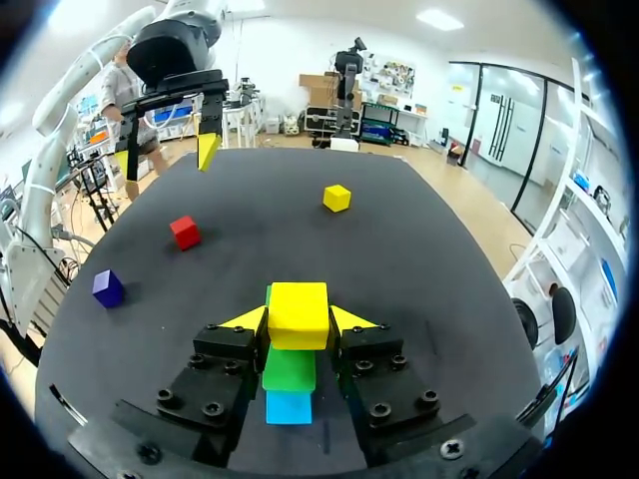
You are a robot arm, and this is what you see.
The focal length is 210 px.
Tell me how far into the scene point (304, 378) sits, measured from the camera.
98 mm
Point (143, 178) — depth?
2133 mm
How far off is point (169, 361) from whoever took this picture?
136 mm
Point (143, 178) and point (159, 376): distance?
3001 mm
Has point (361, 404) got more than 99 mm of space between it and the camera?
nope
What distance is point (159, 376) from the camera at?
121 mm
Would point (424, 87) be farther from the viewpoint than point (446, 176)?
yep
